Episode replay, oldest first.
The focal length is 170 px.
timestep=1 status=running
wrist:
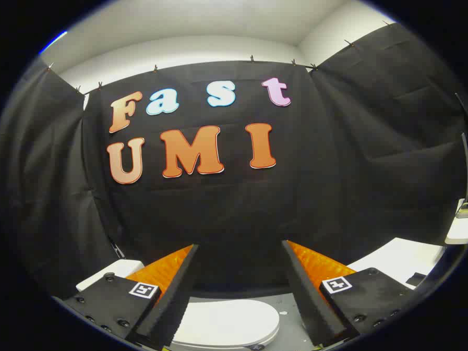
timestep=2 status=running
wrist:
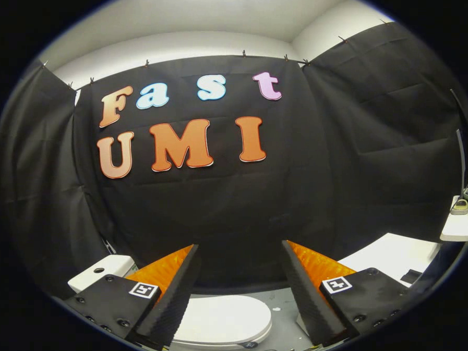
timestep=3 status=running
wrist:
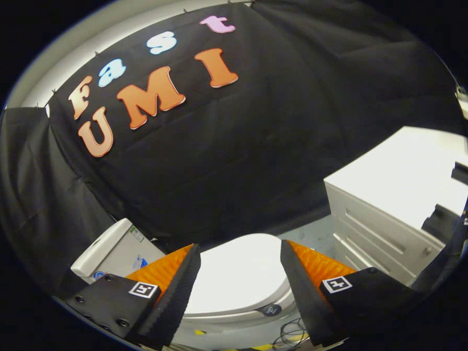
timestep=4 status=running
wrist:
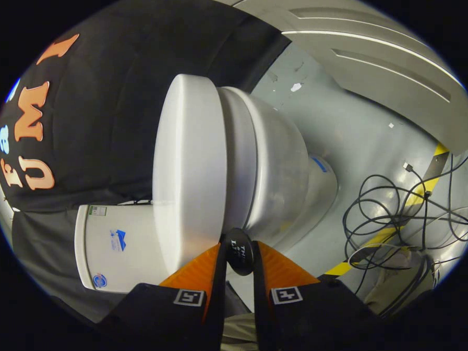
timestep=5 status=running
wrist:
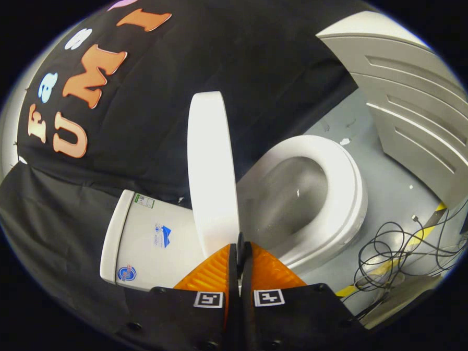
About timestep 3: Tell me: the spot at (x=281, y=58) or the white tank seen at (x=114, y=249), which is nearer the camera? The white tank seen at (x=114, y=249)
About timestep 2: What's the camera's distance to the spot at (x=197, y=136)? 43.3 inches
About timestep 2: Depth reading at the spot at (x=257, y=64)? 49.9 inches
